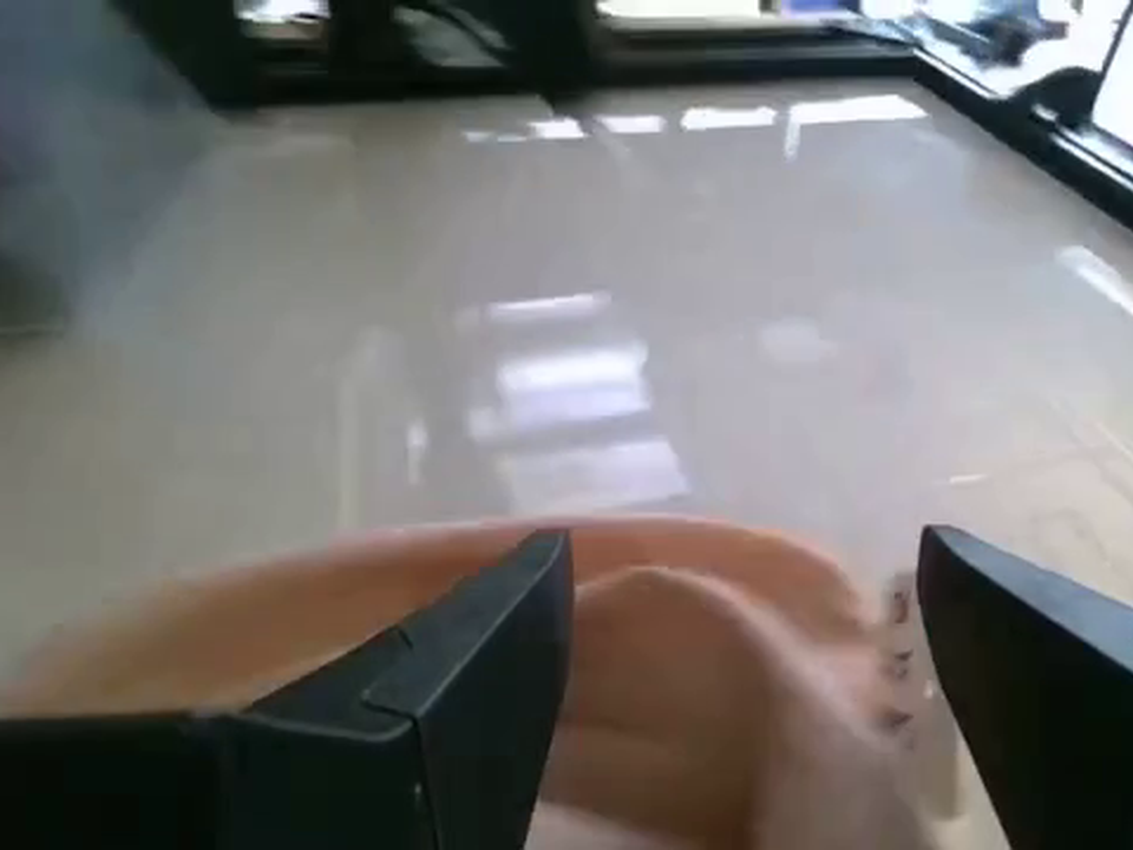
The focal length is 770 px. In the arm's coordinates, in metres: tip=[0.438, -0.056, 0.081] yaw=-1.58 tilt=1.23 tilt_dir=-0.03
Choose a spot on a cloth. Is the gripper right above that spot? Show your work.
Cloth: pixel (723, 742)
Spot straight below the gripper: (711, 792)
Offset right in the image ≈ 0.002 m
Offset up in the image ≈ 0.008 m
Image right, in the arm's axes = (cos(yaw), sin(yaw)) = (cos(-1.58), sin(-1.58)) = (-0.009, -1.000)
Image up, in the arm's axes = (-sin(yaw), cos(yaw)) = (1.000, -0.009)
Move = offset right × image right + offset up × image up = 0.002 × (-0.009, -1.000) + 0.008 × (1.000, -0.009) = (0.008, -0.002) m
Goal = tip + move = (0.438, -0.056) + (0.008, -0.002) = (0.446, -0.058) m
Length of the move = √(0.008² + (-0.002)²) = 0.008 m
Lined up (within 0.02 m)? 0.008 < 0.02, so yes
